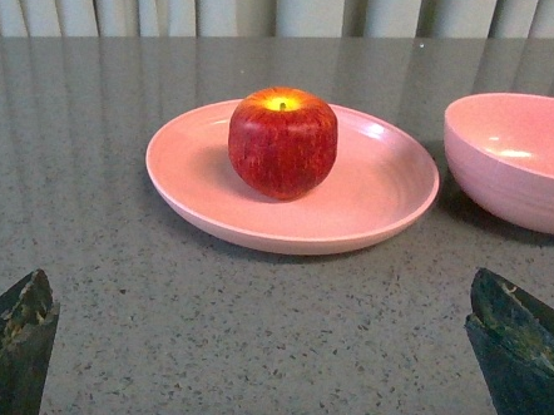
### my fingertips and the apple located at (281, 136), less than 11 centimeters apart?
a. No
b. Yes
a. No

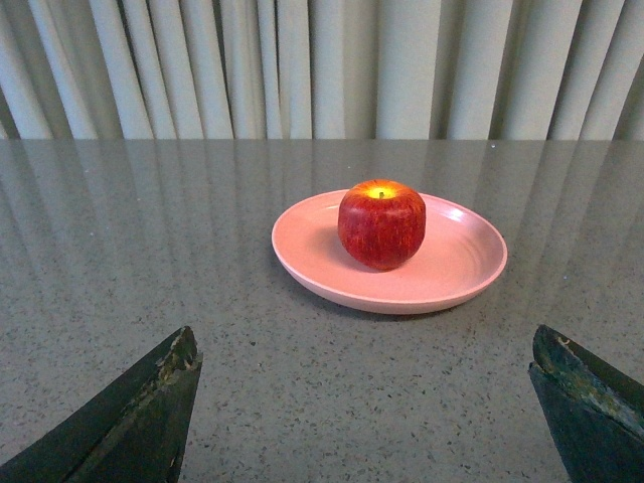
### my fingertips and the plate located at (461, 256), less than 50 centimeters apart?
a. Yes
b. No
a. Yes

